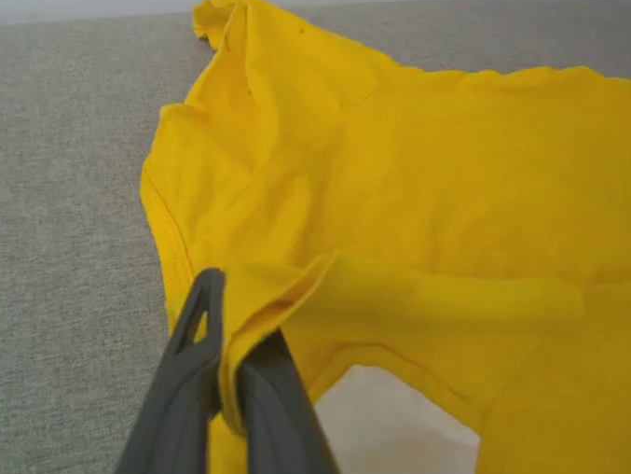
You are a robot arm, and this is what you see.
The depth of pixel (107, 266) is 18.5 centimeters.
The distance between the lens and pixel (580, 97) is 30.9 centimeters.
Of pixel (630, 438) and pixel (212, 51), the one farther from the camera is pixel (212, 51).
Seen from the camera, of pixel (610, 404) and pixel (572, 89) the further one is pixel (572, 89).
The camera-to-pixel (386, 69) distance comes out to 28.3 centimeters.
